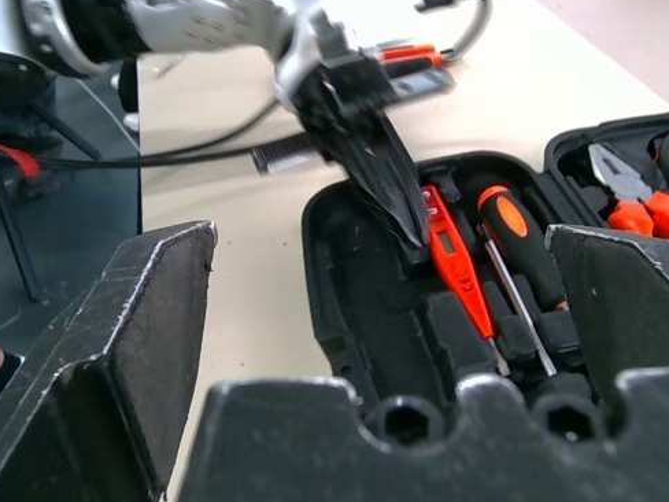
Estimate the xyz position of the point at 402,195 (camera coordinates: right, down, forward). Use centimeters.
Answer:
(3.4, -2.8, 27.1)

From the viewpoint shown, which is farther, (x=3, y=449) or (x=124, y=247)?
(x=124, y=247)

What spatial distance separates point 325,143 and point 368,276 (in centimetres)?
7.4

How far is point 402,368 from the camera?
0.254m

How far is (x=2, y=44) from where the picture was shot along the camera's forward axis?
289mm

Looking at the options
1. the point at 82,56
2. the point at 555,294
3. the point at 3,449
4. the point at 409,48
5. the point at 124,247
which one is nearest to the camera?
the point at 3,449

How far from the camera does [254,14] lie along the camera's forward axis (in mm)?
296

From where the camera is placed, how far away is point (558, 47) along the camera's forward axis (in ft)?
1.477

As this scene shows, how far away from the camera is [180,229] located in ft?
0.290

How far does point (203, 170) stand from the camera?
38.1 cm

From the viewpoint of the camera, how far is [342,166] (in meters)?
0.278

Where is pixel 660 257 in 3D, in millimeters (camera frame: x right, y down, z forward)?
(44, 1, 71)

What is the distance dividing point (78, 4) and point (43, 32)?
25 mm

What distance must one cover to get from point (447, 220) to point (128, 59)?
0.707 ft

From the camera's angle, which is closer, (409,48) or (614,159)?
(614,159)

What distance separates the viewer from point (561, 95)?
0.402 metres

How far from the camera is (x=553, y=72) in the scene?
16.68 inches

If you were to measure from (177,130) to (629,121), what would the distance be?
317mm

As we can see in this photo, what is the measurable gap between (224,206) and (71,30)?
0.133 metres

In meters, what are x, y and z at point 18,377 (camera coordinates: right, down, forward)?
(-0.034, 0.014, 0.060)

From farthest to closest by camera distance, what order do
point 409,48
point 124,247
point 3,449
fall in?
point 409,48 → point 124,247 → point 3,449

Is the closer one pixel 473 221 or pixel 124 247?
pixel 124 247

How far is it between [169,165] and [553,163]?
25.8 centimetres
